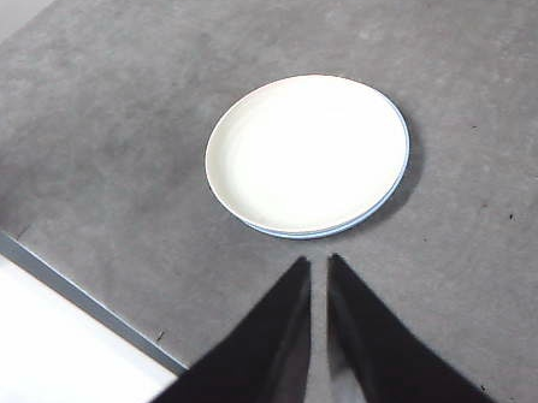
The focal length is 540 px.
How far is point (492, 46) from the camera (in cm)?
61.3
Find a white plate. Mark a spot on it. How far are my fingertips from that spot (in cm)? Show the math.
Where the fingertips would meet: at (321, 273), depth: about 12.3 cm
White plate: at (308, 154), depth: about 56.5 cm
Ahead = object depth - fingertip depth = 56.5 - 12.3 = 44.2 cm
Right of the fingertips: about -0.9 cm
Down from the fingertips: about -1.8 cm
Total distance = sqrt(ahead^2 + right^2 + down^2) = sqrt(44.2^2 + (-0.9)^2 + (-1.8)^2) = 44.2 cm
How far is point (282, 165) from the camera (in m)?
0.56
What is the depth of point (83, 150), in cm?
64.4
